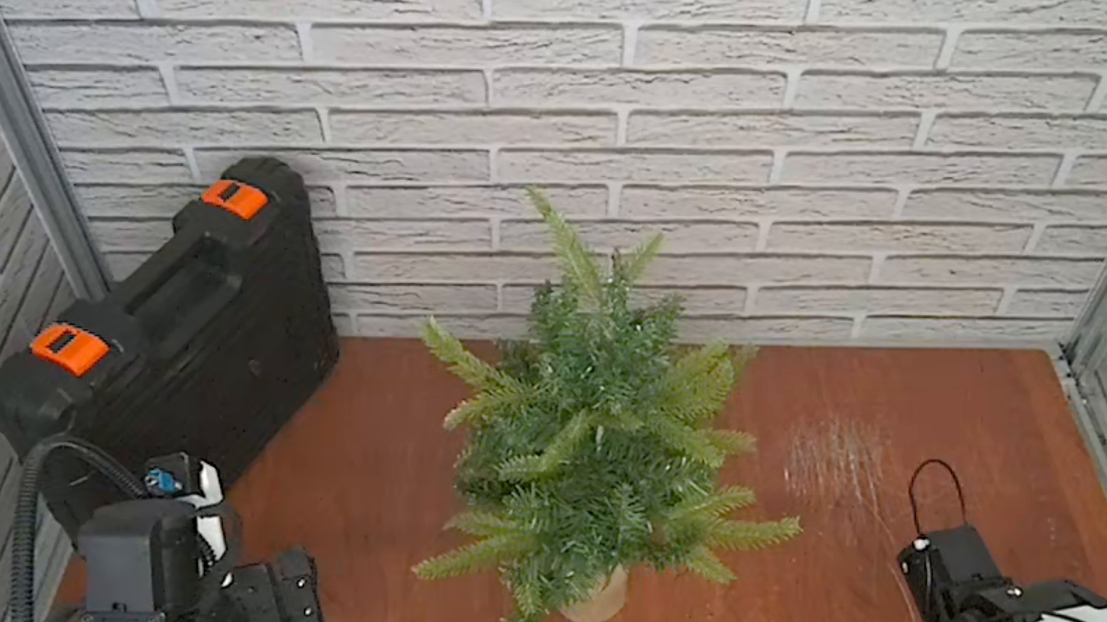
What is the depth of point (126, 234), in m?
1.153
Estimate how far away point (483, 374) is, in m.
0.802
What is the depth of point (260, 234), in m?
0.961
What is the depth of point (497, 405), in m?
0.788
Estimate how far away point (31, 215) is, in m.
1.072
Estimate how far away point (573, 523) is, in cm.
79.4
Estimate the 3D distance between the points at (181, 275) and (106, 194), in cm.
27.1
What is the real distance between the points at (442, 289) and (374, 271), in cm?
8.3
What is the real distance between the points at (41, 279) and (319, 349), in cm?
30.3
